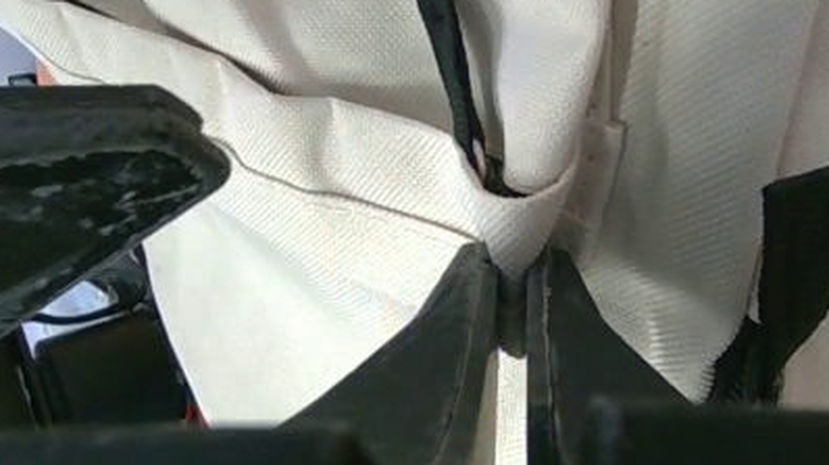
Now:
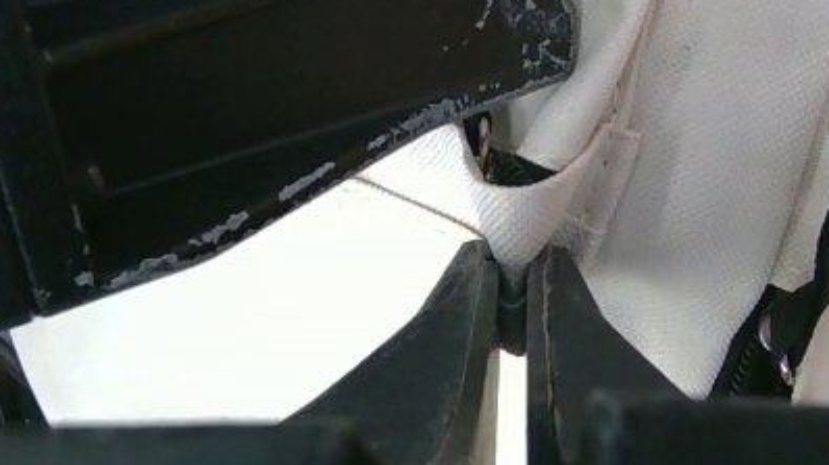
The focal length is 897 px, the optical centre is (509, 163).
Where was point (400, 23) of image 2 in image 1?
moved
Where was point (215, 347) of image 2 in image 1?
[287, 354]
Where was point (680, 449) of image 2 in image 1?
on the gripper
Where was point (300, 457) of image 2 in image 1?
on the gripper
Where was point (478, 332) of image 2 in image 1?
on the gripper
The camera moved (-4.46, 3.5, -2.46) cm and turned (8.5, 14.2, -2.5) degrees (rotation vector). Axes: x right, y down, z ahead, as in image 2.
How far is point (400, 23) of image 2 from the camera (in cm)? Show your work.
In image 1: it moved, so can't triangulate
Depth ≈ 11.3 cm
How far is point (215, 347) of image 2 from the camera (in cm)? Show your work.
In image 1: (287, 354)
Lens distortion: small
Corrected for the turn = (287, 354) rotated by (-8.5, -14.2, 2.5) degrees = (-1, 511)
Shift in x = -1 - 215 = -216 px
Pixels from centre = -1 - 509 = -510 px
Depth = (focal length * move right - pixels from centre * move ahead) / shift = (897 * (-4.46) - (-510) * (-2.46)) / (-216) = (-4000.62 - 1254.6) / (-216) = -5255.22 / (-216) = 24.3 cm
